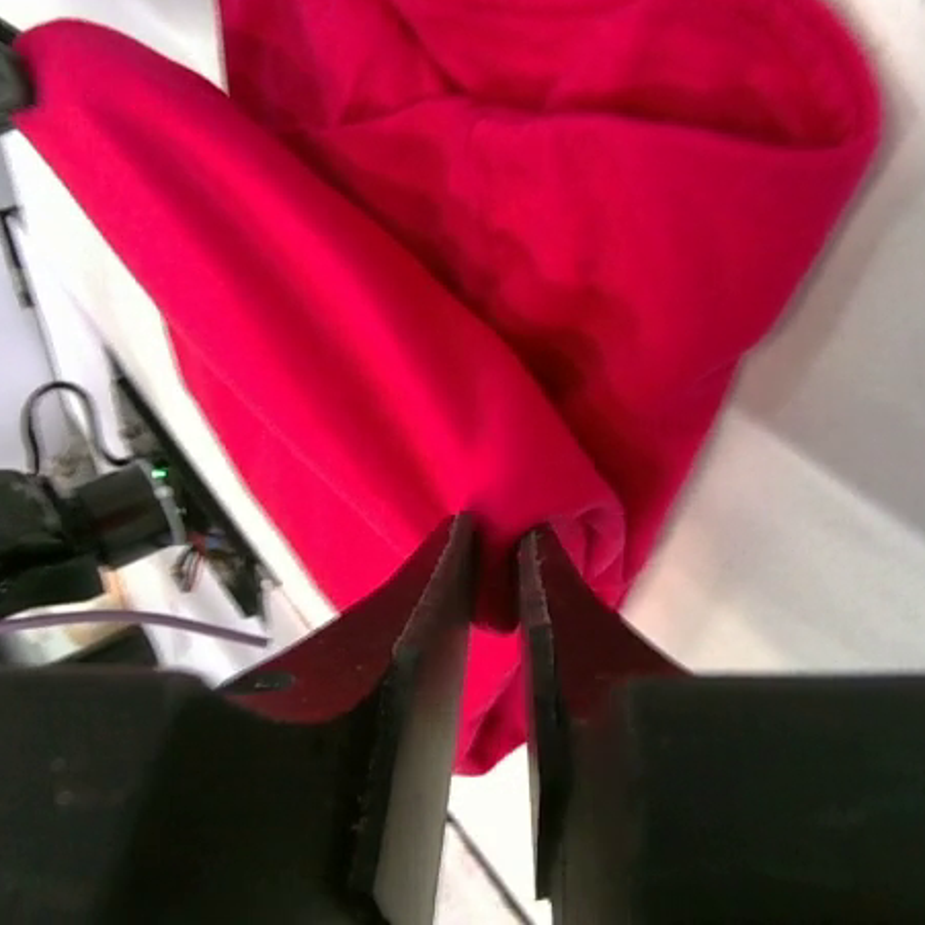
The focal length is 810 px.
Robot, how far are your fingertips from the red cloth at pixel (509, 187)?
7 centimetres
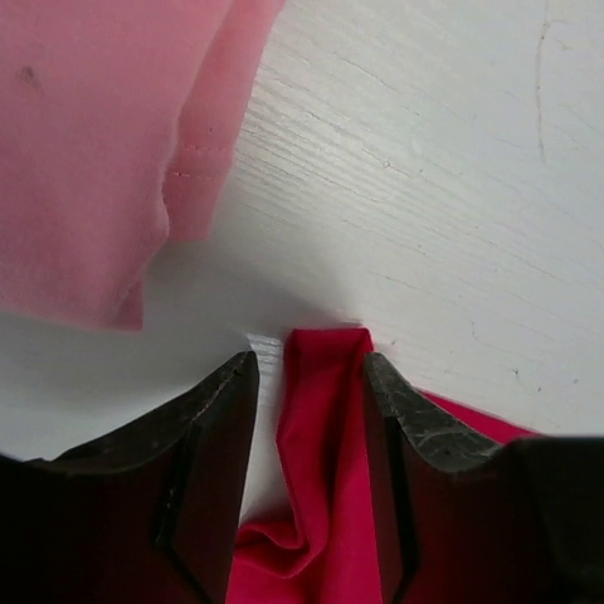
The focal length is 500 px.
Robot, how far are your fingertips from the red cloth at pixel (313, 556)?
8 centimetres
